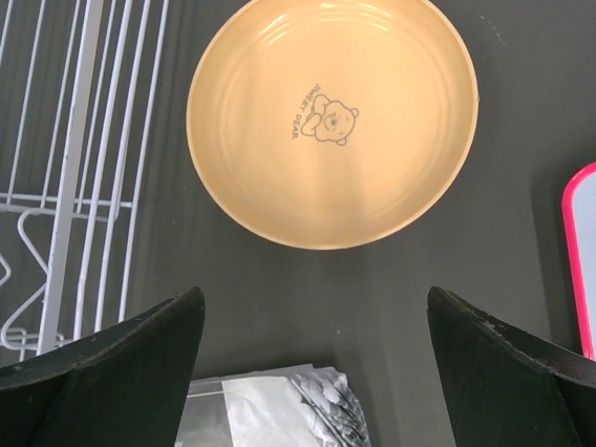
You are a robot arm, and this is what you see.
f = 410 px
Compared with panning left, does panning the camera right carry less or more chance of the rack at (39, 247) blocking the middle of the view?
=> Less
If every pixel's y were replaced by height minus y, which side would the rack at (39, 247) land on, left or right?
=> Left
